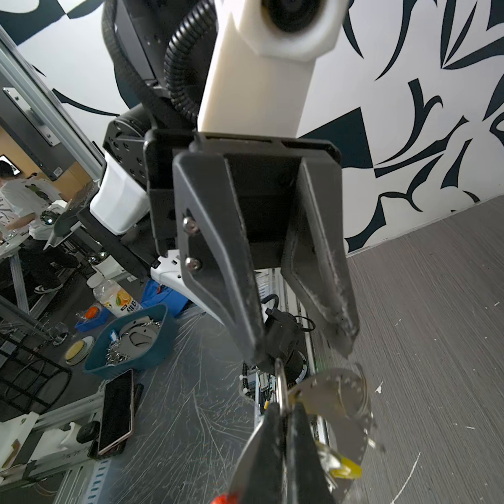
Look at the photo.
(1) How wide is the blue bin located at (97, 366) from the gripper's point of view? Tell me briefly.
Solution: Probably around 25.7 cm.
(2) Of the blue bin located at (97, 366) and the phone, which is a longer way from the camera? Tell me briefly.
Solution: The blue bin is the more distant one.
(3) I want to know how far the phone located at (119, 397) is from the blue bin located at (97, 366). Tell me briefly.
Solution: 15.8 cm or so.
